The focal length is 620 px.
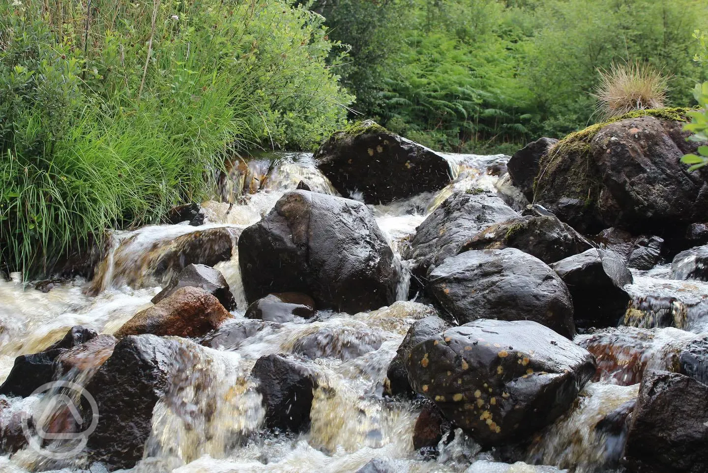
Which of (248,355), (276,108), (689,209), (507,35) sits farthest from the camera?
(507,35)

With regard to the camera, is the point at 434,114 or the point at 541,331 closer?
the point at 541,331

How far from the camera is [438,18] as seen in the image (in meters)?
18.6

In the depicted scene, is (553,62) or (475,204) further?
(553,62)

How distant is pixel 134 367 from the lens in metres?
3.18

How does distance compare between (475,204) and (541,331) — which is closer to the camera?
(541,331)

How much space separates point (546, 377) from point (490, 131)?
14792 millimetres

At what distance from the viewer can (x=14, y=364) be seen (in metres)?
3.75

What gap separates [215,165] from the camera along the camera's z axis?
290 inches

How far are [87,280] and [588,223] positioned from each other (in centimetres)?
515

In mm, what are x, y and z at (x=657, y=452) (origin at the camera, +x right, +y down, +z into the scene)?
(1302, 925, 2656)

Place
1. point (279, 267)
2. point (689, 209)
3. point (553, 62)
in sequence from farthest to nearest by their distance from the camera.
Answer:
point (553, 62) → point (689, 209) → point (279, 267)

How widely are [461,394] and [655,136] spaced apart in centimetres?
464

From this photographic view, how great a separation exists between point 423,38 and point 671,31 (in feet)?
22.5

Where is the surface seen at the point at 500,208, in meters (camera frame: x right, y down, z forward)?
(1.43, -0.27, 6.07)

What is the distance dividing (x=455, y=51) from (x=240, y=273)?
47.3 feet

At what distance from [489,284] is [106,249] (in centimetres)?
378

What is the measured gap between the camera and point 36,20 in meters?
5.95

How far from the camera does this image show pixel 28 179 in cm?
573

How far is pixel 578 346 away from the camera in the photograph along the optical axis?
340 cm

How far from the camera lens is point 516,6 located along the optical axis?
2345 cm

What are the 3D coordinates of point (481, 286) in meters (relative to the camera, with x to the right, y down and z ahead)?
(0.87, 0.34, 4.24)

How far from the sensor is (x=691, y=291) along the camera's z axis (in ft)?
15.3
